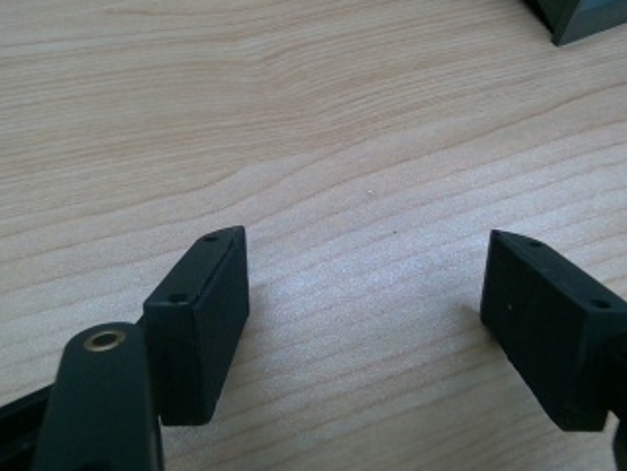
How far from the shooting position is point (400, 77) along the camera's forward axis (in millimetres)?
151

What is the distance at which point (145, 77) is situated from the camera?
0.152 metres

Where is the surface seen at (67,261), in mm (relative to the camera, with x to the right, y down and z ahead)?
(-66, 7, 116)

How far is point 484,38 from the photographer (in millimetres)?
162

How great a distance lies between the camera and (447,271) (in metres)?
0.113

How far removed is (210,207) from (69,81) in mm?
77

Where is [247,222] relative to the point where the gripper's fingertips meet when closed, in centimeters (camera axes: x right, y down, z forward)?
(-3.1, -1.1, 0.8)

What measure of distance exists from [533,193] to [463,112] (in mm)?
37

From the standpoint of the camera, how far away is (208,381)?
7.2 cm

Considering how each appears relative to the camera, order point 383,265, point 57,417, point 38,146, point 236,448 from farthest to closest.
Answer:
point 38,146 > point 383,265 > point 236,448 > point 57,417

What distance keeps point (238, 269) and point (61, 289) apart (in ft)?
0.181

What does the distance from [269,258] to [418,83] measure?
0.277ft

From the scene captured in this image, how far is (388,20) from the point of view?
168mm

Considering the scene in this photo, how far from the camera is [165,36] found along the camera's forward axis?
0.163 m

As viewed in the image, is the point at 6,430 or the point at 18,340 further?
the point at 18,340

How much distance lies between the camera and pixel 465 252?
116 mm

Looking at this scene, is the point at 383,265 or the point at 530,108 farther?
the point at 530,108

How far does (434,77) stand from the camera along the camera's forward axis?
5.95 inches

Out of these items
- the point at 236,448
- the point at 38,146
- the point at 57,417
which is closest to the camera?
the point at 57,417

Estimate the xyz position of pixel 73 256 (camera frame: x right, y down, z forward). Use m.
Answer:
(-0.065, 0.006, 0.117)

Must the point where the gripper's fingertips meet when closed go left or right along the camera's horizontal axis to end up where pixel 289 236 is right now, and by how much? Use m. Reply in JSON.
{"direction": "left", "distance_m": 0.020}

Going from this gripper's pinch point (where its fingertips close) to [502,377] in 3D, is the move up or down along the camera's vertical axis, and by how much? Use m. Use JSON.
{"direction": "down", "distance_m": 0.026}

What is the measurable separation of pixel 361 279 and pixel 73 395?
72mm

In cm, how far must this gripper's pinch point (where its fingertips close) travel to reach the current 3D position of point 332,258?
0.8

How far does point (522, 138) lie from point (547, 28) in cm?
6.3

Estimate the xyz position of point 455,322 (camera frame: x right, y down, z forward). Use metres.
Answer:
(0.036, 0.022, 0.106)

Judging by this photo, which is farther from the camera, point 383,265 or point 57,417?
point 383,265
